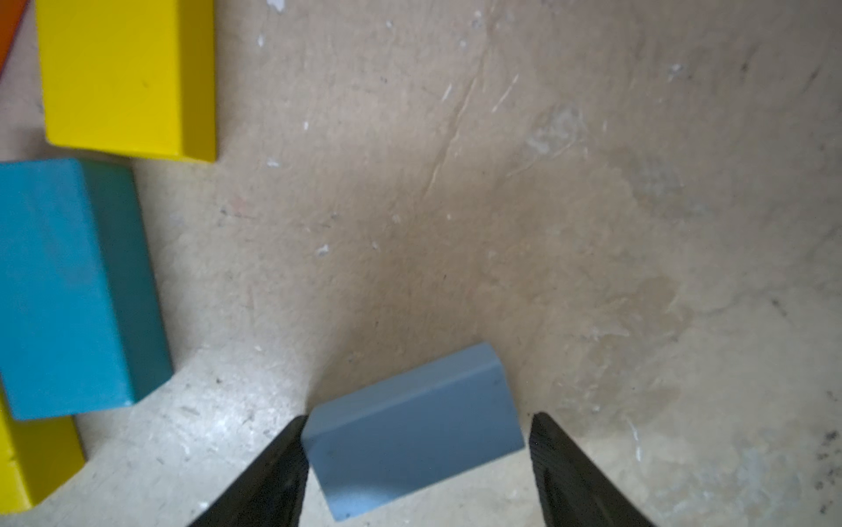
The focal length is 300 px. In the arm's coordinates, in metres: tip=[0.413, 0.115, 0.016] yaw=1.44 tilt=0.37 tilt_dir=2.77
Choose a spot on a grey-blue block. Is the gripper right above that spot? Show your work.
Grey-blue block: at (428, 423)
Where the gripper would land: (420, 431)
Offset right in the picture ≈ 0.002 m
Offset up in the picture ≈ 0.008 m
Picture right, in the arm's axes = (cos(yaw), sin(yaw)) = (cos(1.44), sin(1.44)) = (0.130, 0.991)
Picture up, in the arm's axes = (-sin(yaw), cos(yaw)) = (-0.991, 0.130)
Move = offset right * picture right + offset up * picture up = 0.002 * (0.130, 0.991) + 0.008 * (-0.991, 0.130) = (-0.008, 0.003) m
Target = tip + move = (0.413, 0.115) + (-0.008, 0.003) = (0.405, 0.118) m
Length of the move = sqrt((-0.008)^2 + 0.003^2) = 0.009 m
Lined up (within 0.02 m)? 0.009 < 0.02, so yes
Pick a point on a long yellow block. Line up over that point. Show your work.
Long yellow block: at (127, 55)
Where the gripper would land: (420, 431)
Offset right in the picture ≈ -0.068 m
Offset up in the picture ≈ 0.096 m
Picture right, in the arm's axes = (cos(yaw), sin(yaw)) = (cos(1.44), sin(1.44)) = (0.130, 0.991)
Picture up, in the arm's axes = (-sin(yaw), cos(yaw)) = (-0.991, 0.130)
Move = offset right * picture right + offset up * picture up = -0.068 * (0.130, 0.991) + 0.096 * (-0.991, 0.130) = (-0.104, -0.055) m
Target = tip + move = (0.413, 0.115) + (-0.104, -0.055) = (0.309, 0.060) m
Length of the move = sqrt((-0.104)^2 + (-0.055)^2) = 0.118 m
Lined up before moving (within 0.02 m)? 0.118 >= 0.02, so no
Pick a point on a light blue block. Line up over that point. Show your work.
Light blue block: at (83, 339)
Where the gripper would land: (420, 431)
Offset right in the picture ≈ -0.085 m
Offset up in the picture ≈ 0.034 m
Picture right, in the arm's axes = (cos(yaw), sin(yaw)) = (cos(1.44), sin(1.44)) = (0.130, 0.991)
Picture up, in the arm's axes = (-sin(yaw), cos(yaw)) = (-0.991, 0.130)
Move = offset right * picture right + offset up * picture up = -0.085 * (0.130, 0.991) + 0.034 * (-0.991, 0.130) = (-0.045, -0.080) m
Target = tip + move = (0.413, 0.115) + (-0.045, -0.080) = (0.368, 0.035) m
Length of the move = sqrt((-0.045)^2 + (-0.080)^2) = 0.092 m
Lined up before moving (within 0.02 m)? 0.092 >= 0.02, so no
